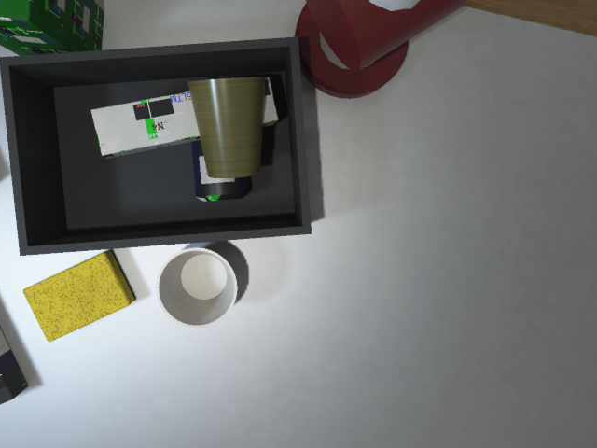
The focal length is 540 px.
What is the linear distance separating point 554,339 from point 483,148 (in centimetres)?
26.2

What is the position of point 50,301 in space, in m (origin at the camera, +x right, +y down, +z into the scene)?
(-0.295, 0.091, 0.628)

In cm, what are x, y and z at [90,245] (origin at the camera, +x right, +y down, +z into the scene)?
(-21.4, 2.2, 54.4)

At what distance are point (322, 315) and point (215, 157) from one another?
258 millimetres

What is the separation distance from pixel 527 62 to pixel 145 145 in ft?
1.56

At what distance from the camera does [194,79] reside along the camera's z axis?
65.4 cm

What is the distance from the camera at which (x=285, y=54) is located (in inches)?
22.76

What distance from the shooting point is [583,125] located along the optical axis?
695mm

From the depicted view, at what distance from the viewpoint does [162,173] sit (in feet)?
2.16

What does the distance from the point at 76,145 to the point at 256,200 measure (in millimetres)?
232

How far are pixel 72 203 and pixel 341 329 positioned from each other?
372 mm

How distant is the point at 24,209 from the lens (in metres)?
0.54

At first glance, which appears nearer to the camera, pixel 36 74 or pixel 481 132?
pixel 36 74

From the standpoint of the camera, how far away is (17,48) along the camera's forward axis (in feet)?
1.81

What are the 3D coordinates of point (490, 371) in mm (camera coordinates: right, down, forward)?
(246, 189, 708)

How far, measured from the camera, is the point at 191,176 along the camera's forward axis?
0.66 m

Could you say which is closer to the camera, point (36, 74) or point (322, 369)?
point (36, 74)

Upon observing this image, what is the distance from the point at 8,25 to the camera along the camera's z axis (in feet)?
1.53

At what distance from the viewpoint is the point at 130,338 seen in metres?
0.67

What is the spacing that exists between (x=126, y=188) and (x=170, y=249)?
0.09 m
